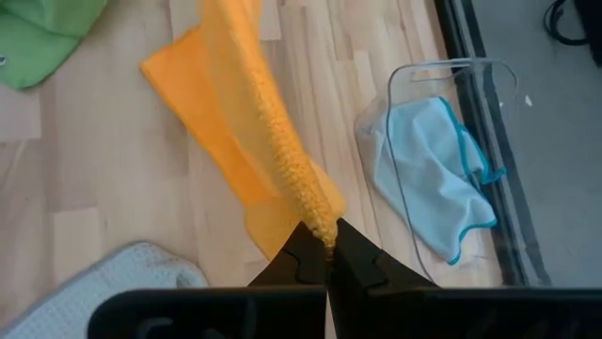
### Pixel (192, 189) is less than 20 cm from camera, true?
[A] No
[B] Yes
[A]

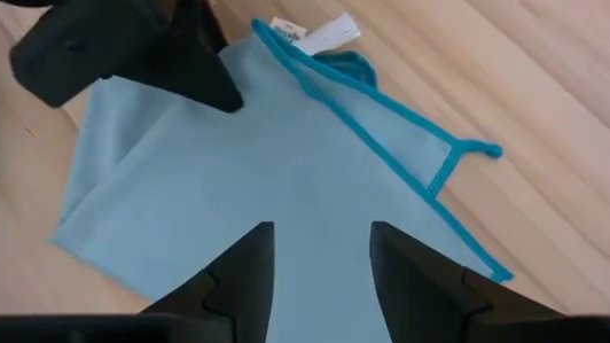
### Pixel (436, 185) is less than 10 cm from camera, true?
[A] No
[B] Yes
[A]

